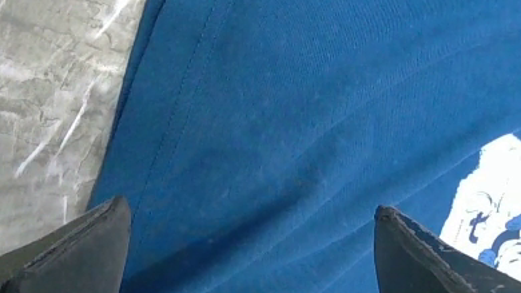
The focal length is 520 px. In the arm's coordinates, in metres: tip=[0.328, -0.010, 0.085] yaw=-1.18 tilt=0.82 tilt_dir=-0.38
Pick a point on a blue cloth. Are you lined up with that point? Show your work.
Blue cloth: at (357, 46)
Spot straight below the gripper: (146, 149)
Offset right in the image ≈ 0.109 m
Offset up in the image ≈ 0.033 m
Image right, in the arm's axes = (cos(yaw), sin(yaw)) = (cos(-1.18), sin(-1.18)) = (0.381, -0.925)
Image up, in the arm's axes = (-sin(yaw), cos(yaw)) = (0.925, 0.381)
Move = offset right × image right + offset up × image up = 0.109 × (0.381, -0.925) + 0.033 × (0.925, 0.381) = (0.072, -0.088) m
New position = tip + move = (0.328, -0.010) + (0.072, -0.088) = (0.400, -0.098) m
Distance to move = √(0.072² + (-0.088)²) = 0.114 m
Lined up (within 0.02 m)? 0.114 ≥ 0.02, so no
